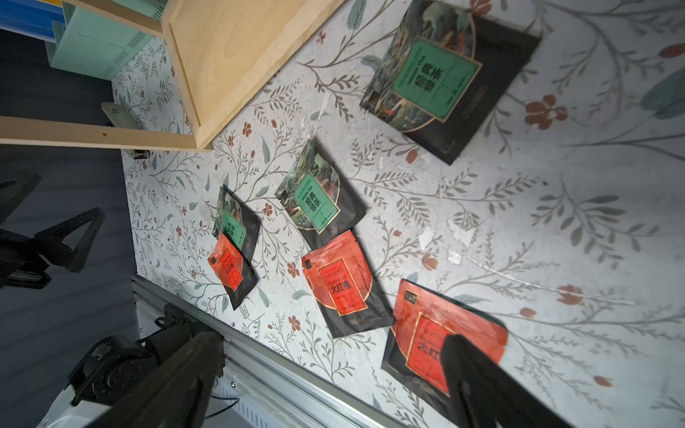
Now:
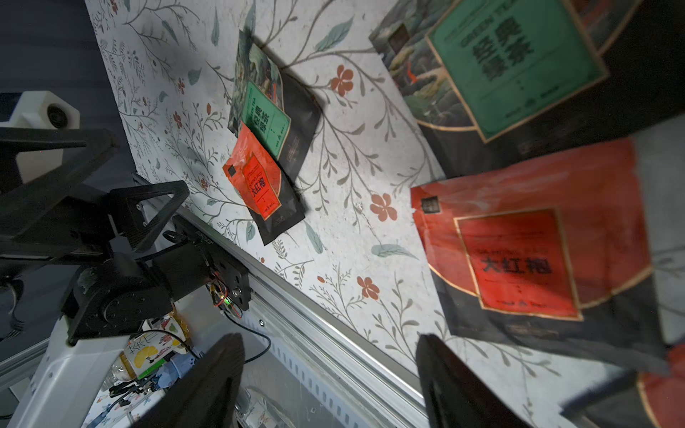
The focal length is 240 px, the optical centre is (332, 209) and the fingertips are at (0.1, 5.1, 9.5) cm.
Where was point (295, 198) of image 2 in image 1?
[251, 272]
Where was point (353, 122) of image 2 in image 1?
[274, 228]
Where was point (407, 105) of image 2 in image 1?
[292, 220]
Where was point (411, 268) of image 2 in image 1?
[311, 302]
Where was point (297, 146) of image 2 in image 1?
[250, 242]
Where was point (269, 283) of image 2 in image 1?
[238, 344]
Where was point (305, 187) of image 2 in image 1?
[256, 265]
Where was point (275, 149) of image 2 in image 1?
[239, 244]
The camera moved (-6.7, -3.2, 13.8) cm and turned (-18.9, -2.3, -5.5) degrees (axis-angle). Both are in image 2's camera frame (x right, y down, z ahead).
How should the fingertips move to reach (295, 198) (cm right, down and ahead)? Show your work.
Same point in image 1: (251, 272)
Lens distortion: small
With the camera's turn undone = (251, 272) rotated by (18.9, 2.3, 5.5) degrees = (262, 184)
Disparity in x = 262 - 295 = -33 px
Pixels from centre = 262 - 332 = -70 px
Depth = (focal length · move right - pixels from centre · move ahead) / disparity = (240 · (-6.7) - (-70) · 13.8) / (-33) = (-1608 - (-966)) / (-33) = -642 / (-33) = 19.5 cm
Right of the camera = (x - centre x) · depth / focal length = (295 - 332) · 19.5 / 240 = -3.0 cm
Down from the camera = (y - centre y) · depth / focal length = (198 - 209) · 19.5 / 240 = -0.9 cm
From the fingertips = (right, down, depth) - fingertips = (-3.0, -0.9, 19.5) - (0.1, 5.1, 9.5) = (-3.1, -6.0, 10.0) cm
Is that point where the fingertips would close? no
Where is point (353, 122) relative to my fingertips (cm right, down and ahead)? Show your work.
Same point in image 1: (274, 228)
Lens distortion: small
With the camera's turn undone = (274, 228) rotated by (18.9, 2.3, 5.5) degrees = (285, 142)
Disparity in x = 285 - 353 = -68 px
Pixels from centre = 285 - 332 = -47 px
Depth = (focal length · move right - pixels from centre · move ahead) / disparity = (240 · (-6.7) - (-47) · 13.8) / (-68) = (-1608 - (-648.6)) / (-68) = -959.4 / (-68) = 14.1 cm
Right of the camera ≈ 1.3 cm
Down from the camera ≈ -4.8 cm
From the fingertips = (right, down, depth) - fingertips = (1.3, -4.8, 14.1) - (0.1, 5.1, 9.5) = (1.2, -9.9, 4.6) cm
Is that point where the fingertips would close? no
